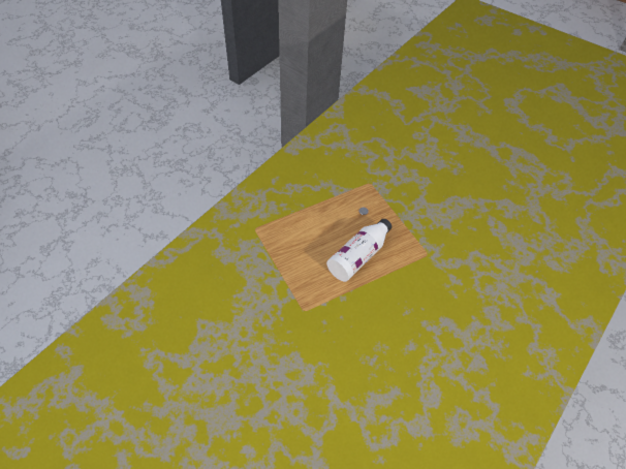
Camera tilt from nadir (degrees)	37
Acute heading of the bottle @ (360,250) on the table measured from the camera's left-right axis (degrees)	48
